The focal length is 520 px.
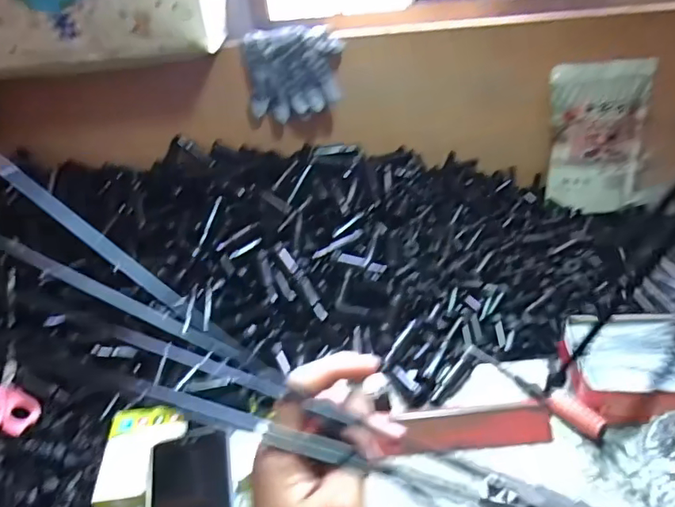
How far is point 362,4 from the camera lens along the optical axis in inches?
36.44

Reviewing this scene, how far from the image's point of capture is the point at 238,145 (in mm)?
791

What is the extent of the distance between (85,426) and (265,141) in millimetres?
452

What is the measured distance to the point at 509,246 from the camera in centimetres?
71.8

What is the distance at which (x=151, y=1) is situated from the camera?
59.3cm

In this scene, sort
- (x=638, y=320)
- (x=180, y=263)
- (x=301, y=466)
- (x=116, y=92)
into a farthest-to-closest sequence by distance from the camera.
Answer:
(x=116, y=92), (x=180, y=263), (x=638, y=320), (x=301, y=466)

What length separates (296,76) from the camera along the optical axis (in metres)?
0.708

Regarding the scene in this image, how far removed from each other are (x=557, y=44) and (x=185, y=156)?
0.583 m

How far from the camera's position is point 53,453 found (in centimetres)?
52.8

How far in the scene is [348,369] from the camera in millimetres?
267

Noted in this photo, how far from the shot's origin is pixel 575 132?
0.758 m

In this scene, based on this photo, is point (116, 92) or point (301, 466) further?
point (116, 92)

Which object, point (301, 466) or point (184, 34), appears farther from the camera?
point (184, 34)

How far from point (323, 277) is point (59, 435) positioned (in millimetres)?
330

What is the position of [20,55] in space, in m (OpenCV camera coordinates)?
(-0.382, -0.240, 0.630)

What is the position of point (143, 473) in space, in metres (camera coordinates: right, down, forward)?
(-0.182, 0.207, 0.491)

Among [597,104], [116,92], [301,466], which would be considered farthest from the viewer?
[116,92]

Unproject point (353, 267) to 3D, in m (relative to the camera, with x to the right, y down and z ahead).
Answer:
(0.020, 0.017, 0.627)

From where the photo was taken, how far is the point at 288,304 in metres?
0.600

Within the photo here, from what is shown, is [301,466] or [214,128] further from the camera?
[214,128]

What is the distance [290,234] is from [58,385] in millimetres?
315

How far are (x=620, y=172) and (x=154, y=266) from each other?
2.264ft

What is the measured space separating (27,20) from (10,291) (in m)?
0.316
